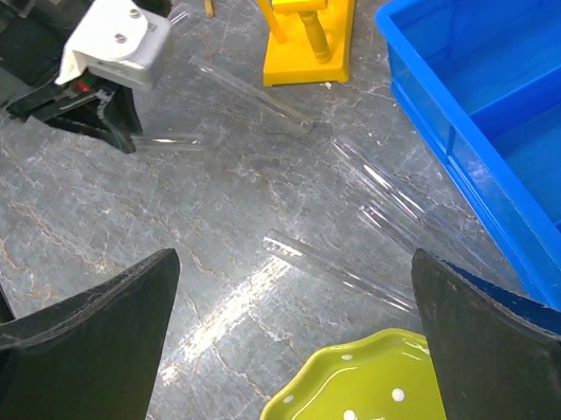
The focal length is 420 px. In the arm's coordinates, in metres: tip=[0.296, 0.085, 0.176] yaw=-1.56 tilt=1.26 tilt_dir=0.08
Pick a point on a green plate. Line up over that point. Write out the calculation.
Green plate: at (363, 400)
Spot straight below the gripper: (350, 316)
Offset right in the picture ≈ 0.006 m
Offset up in the picture ≈ -0.055 m
Picture right, in the arm's axes = (cos(yaw), sin(yaw)) = (cos(-1.56), sin(-1.56)) = (0.011, -1.000)
Picture up, in the arm's axes = (-sin(yaw), cos(yaw)) = (1.000, 0.011)
Move = offset right · picture right + offset up · picture up = 0.006 · (0.011, -1.000) + (-0.055) · (1.000, 0.011) = (-0.055, -0.007) m
New position = tip + move = (0.296, 0.085) + (-0.055, -0.007) = (0.241, 0.078) m
Length of the move = √((-0.055)² + (-0.007)²) = 0.055 m
Lined up already (within 0.02 m)? 0.055 ≥ 0.02, so no
